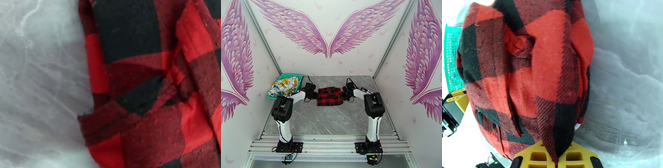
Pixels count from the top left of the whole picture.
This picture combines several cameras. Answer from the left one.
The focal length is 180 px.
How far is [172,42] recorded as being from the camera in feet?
0.399

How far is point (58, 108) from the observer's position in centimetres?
11.3

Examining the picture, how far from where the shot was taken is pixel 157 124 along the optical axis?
107 mm

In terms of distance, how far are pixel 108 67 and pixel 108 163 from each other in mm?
60

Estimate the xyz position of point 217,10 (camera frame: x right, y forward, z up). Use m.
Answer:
(0.106, 0.143, 0.074)

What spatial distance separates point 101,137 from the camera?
0.107 m

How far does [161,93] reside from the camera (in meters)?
0.115

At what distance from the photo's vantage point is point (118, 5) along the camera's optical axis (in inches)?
4.47

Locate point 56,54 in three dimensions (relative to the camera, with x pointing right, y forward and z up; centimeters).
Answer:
(-3.5, 11.4, 1.9)

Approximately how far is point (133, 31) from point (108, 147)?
0.248ft

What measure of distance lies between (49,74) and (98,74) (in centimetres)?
3.2

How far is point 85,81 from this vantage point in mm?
121

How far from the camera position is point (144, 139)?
0.104 meters

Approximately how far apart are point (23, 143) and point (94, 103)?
5.5cm
